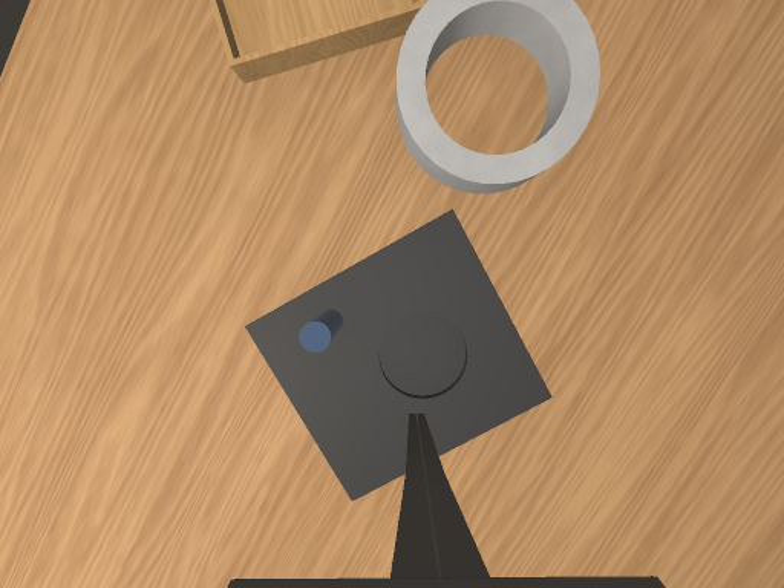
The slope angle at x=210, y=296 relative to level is 0°.
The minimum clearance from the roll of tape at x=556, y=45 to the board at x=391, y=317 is 0.013 metres.
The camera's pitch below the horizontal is 84°.
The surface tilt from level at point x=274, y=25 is 0°.
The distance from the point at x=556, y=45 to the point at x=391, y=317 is 0.173 metres.
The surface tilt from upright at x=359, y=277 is 90°.
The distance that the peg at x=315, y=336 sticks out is 0.038 metres.
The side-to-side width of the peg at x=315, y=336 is 0.016 metres.
